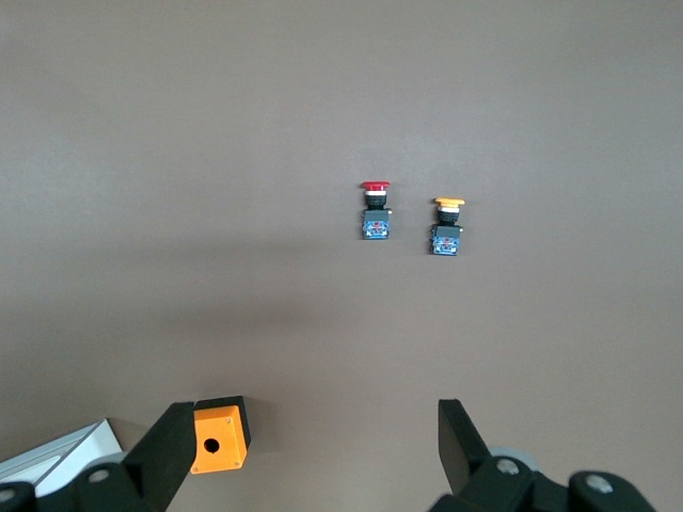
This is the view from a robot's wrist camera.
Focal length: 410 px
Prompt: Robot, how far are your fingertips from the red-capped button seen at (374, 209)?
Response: 0.421 meters

